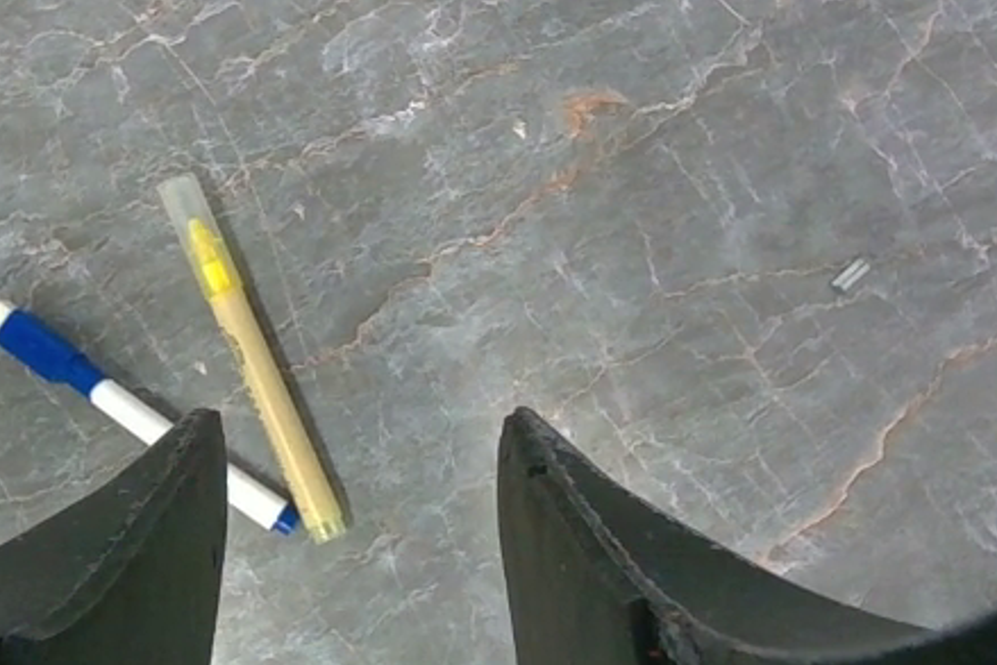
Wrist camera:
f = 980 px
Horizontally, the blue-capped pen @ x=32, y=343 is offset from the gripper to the left.
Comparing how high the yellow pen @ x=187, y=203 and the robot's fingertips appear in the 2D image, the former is higher.
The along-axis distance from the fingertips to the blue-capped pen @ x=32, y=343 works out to 9.9 cm.
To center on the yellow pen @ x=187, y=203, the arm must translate left.
